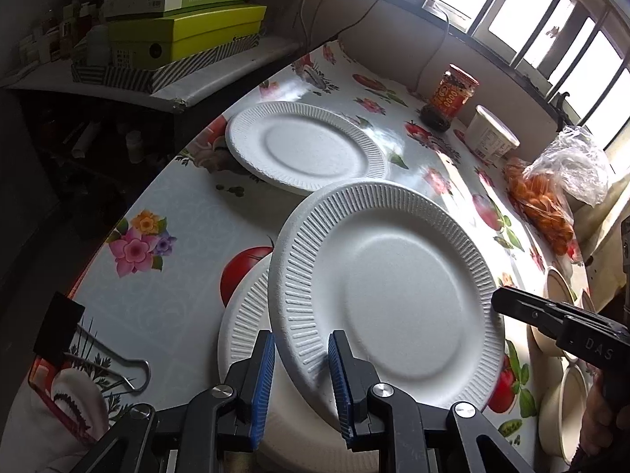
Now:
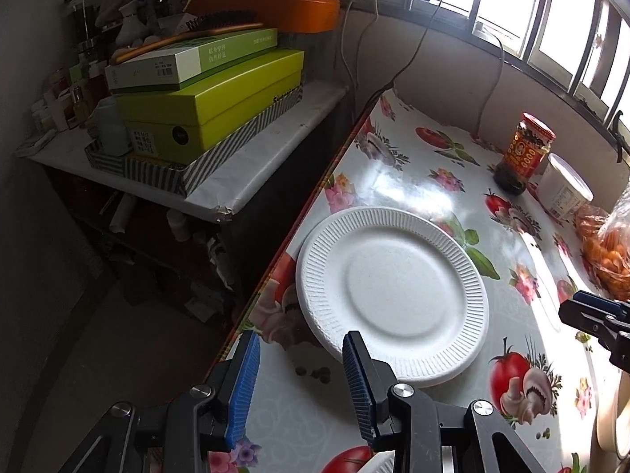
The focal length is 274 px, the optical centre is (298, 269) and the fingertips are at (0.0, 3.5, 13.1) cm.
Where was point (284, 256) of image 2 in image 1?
[220, 117]
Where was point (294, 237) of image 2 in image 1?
[229, 108]
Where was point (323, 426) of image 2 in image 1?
[233, 224]
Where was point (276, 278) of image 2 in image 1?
[211, 128]
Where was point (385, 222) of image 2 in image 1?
[305, 113]
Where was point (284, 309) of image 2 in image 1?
[214, 149]
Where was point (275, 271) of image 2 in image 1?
[211, 124]
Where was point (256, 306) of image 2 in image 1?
[193, 141]
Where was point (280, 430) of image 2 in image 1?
[196, 225]
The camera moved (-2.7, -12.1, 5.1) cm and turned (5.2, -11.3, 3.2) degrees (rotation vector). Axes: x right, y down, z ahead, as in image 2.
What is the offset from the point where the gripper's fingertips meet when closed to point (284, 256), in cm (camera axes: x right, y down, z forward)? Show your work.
Match in image 1: (220, 117)
Lens distortion: too large to triangulate
Depth by eye ≈ 22.0 cm
Right of the camera = (x − centre x) × depth / focal length = (284 − 298) × 22.0 / 274 = -1.1 cm
Down from the camera = (y − centre y) × depth / focal length = (256 − 269) × 22.0 / 274 = -1.0 cm
From the fingertips = (right, down, depth) − fingertips = (-1.1, -1.0, 22.0) − (0.0, 3.5, 13.1) = (-1.1, -4.5, 8.9) cm
Would closing now pinch that exact spot? no
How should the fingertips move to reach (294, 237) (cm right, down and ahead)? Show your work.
Match in image 1: (229, 108)
Lens distortion: too large to triangulate
Depth by eye ≈ 22.9 cm
Right of the camera = (x − centre x) × depth / focal length = (294 − 298) × 22.9 / 274 = -0.3 cm
Down from the camera = (y − centre y) × depth / focal length = (237 − 269) × 22.9 / 274 = -2.7 cm
From the fingertips = (right, down, depth) − fingertips = (-0.3, -2.7, 22.9) − (0.0, 3.5, 13.1) = (-0.3, -6.2, 9.8) cm
Would closing now pinch that exact spot? no
